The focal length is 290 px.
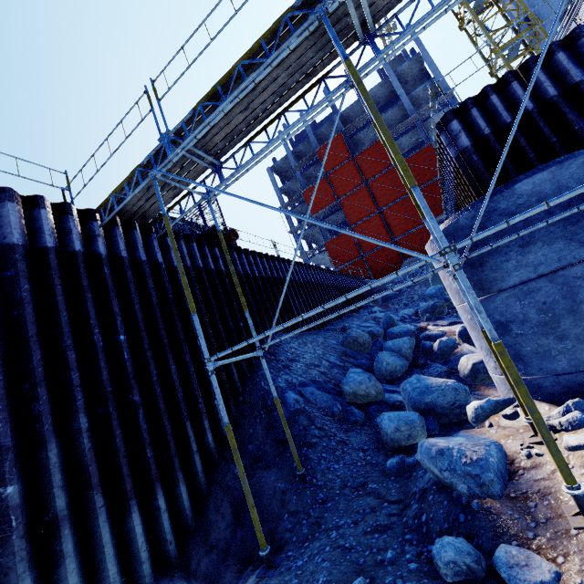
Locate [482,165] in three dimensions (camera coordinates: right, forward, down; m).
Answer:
(5.17, 7.93, -3.43)

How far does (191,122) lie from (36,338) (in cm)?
486

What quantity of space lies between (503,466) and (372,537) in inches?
77.0

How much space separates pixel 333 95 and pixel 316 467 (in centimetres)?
742

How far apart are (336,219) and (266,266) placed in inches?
1118

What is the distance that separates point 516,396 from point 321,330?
34.5ft

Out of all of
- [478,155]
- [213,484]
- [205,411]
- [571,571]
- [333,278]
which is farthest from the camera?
[333,278]

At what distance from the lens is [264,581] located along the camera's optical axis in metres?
4.11

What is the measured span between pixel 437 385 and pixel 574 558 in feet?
12.8

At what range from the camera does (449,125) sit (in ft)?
27.6

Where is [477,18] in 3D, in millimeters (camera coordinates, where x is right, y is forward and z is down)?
(13315, 20938, -19596)

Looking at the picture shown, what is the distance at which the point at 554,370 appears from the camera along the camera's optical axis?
462 centimetres

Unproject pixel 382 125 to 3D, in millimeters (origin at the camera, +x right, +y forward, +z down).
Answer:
(1137, 3658, -2086)

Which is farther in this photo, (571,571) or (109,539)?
(109,539)

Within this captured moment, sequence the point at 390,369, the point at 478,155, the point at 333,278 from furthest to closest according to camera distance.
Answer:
the point at 333,278 > the point at 390,369 > the point at 478,155

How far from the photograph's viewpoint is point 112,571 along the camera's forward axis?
455cm

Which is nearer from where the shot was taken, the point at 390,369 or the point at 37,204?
the point at 37,204

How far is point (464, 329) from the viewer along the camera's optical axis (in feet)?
36.0

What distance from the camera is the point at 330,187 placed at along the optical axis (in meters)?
41.1

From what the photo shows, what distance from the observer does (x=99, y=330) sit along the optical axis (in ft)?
19.6

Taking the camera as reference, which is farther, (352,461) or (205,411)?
(205,411)

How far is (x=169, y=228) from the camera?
5574 millimetres

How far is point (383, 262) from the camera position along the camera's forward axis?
113ft
